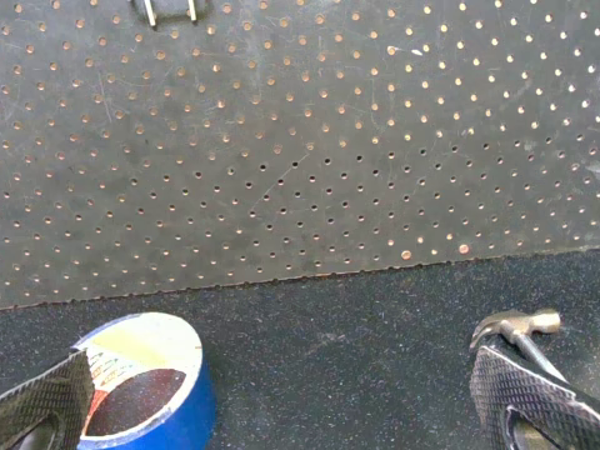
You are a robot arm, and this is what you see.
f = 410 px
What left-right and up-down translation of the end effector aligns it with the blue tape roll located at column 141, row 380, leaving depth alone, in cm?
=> Left 9.8 centimeters, down 14.8 centimeters
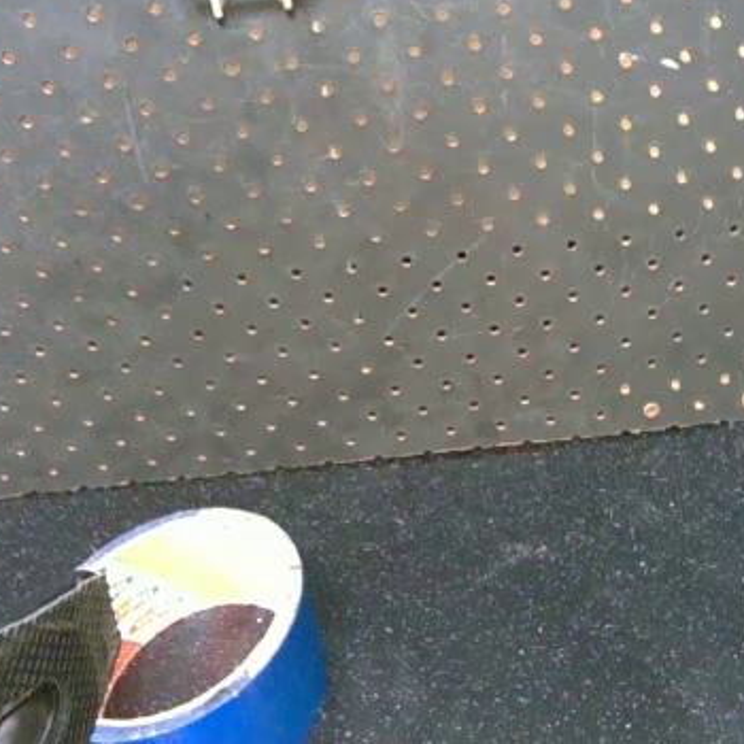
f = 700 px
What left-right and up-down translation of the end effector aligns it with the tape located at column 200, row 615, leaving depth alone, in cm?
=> Left 9.9 centimeters, down 14.5 centimeters
